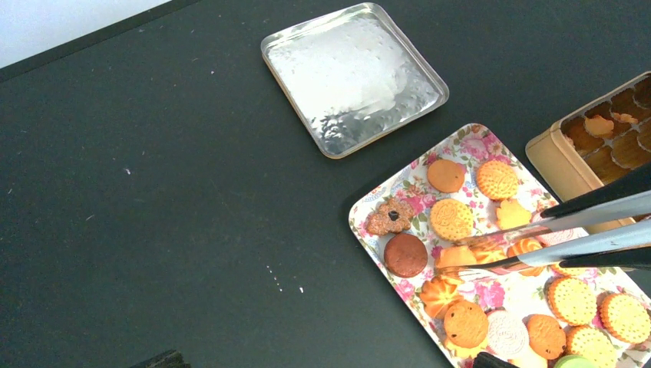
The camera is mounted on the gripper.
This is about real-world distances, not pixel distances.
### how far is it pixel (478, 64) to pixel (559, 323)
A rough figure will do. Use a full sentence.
The real-world distance between pixel (478, 64) and pixel (559, 323) is approximately 33 centimeters.

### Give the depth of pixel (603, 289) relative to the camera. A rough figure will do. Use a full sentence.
From the viewpoint of this photo, pixel (603, 289) is 36 centimeters away.

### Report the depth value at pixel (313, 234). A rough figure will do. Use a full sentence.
Pixel (313, 234) sits 35 centimeters from the camera.

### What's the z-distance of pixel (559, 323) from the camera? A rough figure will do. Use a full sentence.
The estimated depth of pixel (559, 323) from the camera is 34 centimeters.

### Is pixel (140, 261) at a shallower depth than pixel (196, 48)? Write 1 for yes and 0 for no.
1

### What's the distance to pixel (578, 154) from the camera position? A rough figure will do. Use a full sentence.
The distance from the camera to pixel (578, 154) is 37 centimeters.

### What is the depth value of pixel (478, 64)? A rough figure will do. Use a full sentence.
The camera is separated from pixel (478, 64) by 45 centimeters.

